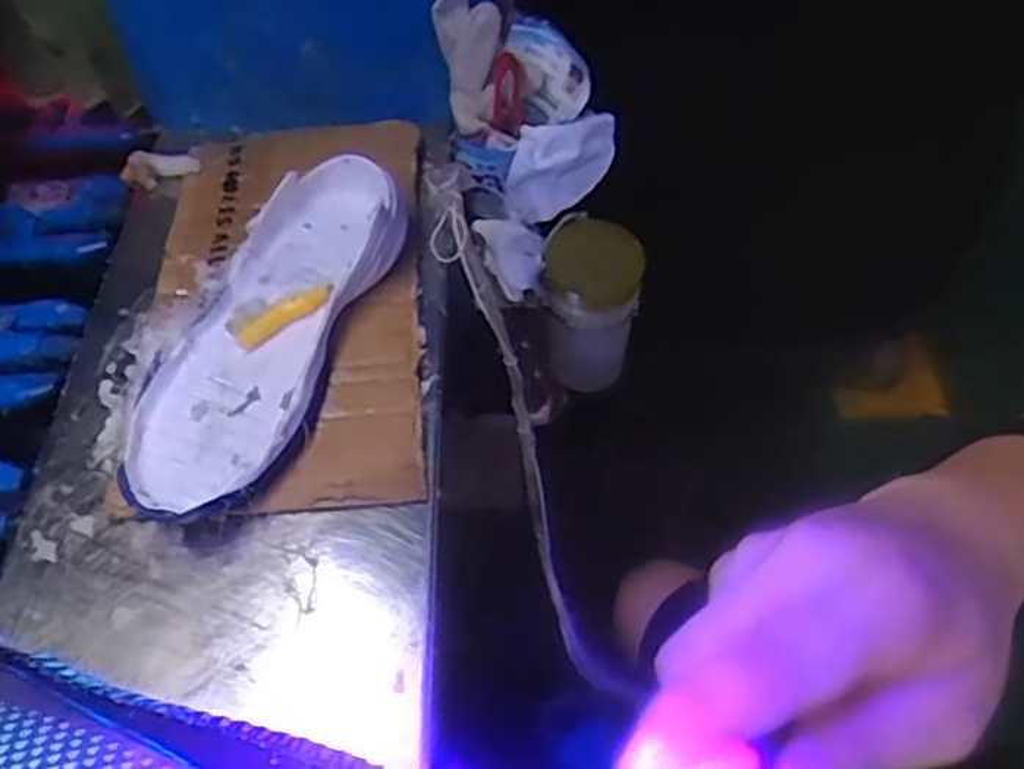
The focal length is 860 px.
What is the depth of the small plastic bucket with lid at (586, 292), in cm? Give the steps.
Edges: (602, 219), (571, 390)
True size ≈ 14.3 cm
Size in pixels = sqrt((602 - 571)^2 + (390 - 219)^2) = 174 px
Distance = focal length * true size / size in pixels = 860 * 14.3 / 174 = 70.7 cm
